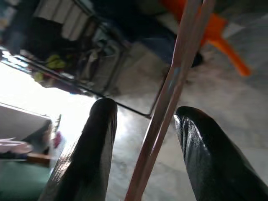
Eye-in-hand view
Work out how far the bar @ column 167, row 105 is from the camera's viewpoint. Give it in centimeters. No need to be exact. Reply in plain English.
The bar @ column 167, row 105 sits 10 cm from the camera.
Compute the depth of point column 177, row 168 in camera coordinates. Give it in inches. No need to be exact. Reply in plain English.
The depth of point column 177, row 168 is 34 in.
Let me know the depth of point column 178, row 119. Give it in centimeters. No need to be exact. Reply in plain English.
From where the picture was taken, point column 178, row 119 is about 9 cm away.
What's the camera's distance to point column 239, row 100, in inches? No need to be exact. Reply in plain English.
The camera is separated from point column 239, row 100 by 31 in.
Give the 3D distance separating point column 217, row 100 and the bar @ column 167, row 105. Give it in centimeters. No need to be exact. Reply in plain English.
As the crow flies, point column 217, row 100 to the bar @ column 167, row 105 is 83 cm.
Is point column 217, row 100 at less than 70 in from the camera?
Yes.
